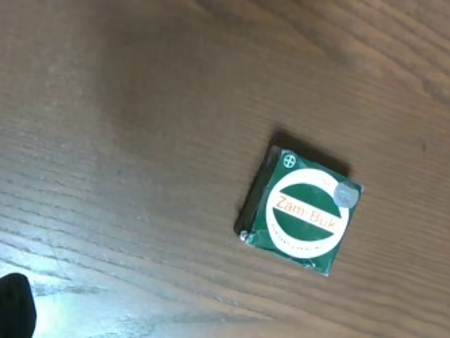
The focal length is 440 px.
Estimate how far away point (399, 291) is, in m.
0.320
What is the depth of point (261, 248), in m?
0.264
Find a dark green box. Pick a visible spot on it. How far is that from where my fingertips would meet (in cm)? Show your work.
Where the fingertips would meet: pixel (235, 299), depth ≈ 9.5 cm
Dark green box: pixel (304, 198), depth ≈ 26.9 cm
Forward = object depth − fingertip depth = 26.9 − 9.5 = 17.4 cm
Right of the fingertips ≈ 4.1 cm
Down from the fingertips ≈ -0.1 cm
Straight-line distance = √(forward² + right² + down²) = √(17.4² + 4.1² + (-0.1)²) = 17.9 cm
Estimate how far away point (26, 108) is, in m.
0.247
